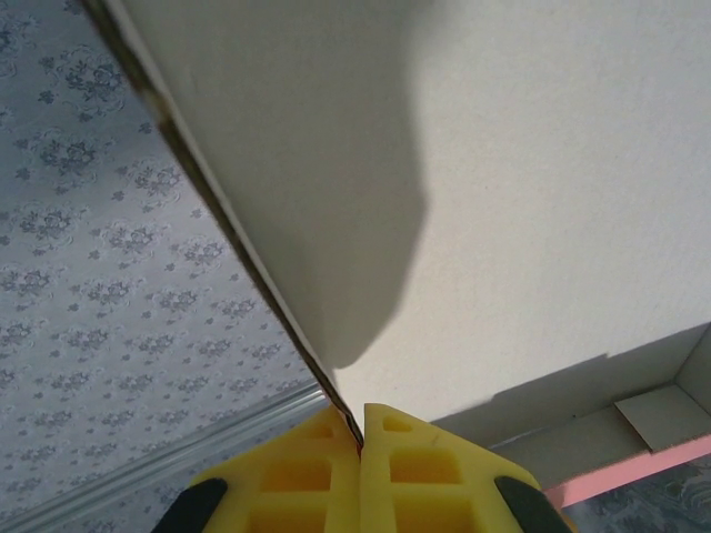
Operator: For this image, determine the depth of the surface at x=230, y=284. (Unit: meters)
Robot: 0.622 meters, roughly.
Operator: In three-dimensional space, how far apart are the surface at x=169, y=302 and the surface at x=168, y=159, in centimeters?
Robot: Around 21.2 centimeters, point to point.
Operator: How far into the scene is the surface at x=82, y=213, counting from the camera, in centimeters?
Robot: Close to 48.7 centimeters.
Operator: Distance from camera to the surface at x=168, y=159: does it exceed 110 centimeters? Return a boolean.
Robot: false
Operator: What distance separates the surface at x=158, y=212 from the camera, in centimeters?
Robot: I'd estimate 51.8 centimeters.
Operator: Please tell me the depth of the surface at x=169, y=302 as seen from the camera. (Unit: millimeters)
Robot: I'd say 602 millimeters.
